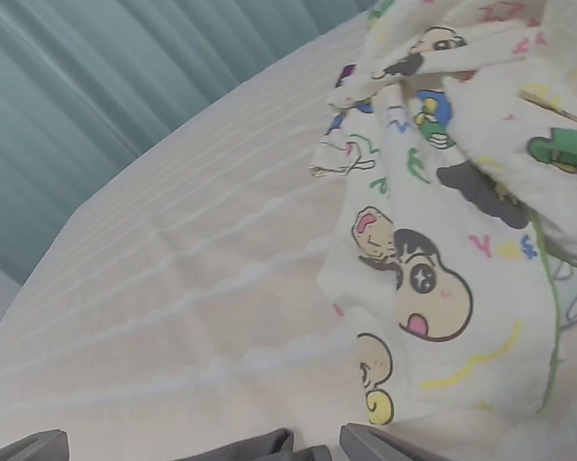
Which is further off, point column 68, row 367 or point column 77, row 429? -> I'd go with point column 68, row 367.
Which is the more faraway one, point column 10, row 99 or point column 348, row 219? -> Point column 10, row 99, I'd say.
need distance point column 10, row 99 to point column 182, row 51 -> Around 0.908 metres.
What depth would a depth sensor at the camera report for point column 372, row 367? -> Around 0.127 metres.
